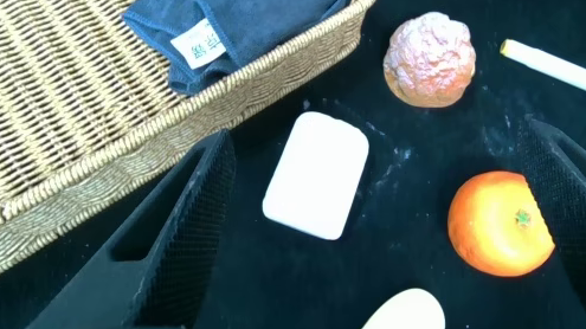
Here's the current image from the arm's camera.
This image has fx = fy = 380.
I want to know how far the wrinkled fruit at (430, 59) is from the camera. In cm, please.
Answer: 28.4 centimeters or so.
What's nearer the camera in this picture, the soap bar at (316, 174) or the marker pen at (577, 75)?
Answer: The soap bar is nearer the lens.
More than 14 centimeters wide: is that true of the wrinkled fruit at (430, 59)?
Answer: no
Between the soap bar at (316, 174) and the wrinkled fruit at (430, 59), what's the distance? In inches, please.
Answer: They're about 4.7 inches apart.
